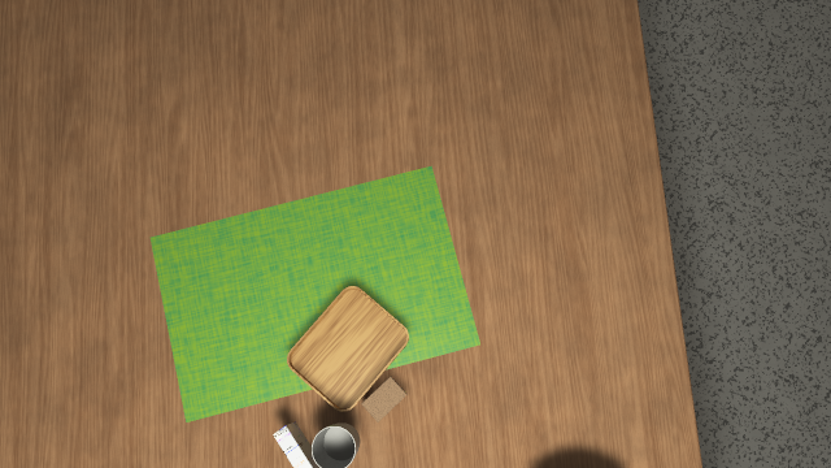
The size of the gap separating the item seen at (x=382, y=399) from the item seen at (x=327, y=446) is 2.8 cm.
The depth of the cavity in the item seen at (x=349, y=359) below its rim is 2.0 cm.
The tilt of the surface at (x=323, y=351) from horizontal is 0 deg.
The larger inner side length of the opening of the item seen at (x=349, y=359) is 13.3 cm.
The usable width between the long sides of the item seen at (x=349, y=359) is 10.6 cm.
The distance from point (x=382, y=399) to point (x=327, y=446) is 9.4 cm.
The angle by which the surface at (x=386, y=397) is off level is 0 deg.
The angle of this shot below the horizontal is 79 deg.
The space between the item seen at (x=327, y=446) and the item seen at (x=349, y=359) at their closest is 1.4 cm.
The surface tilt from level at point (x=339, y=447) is 0 deg.
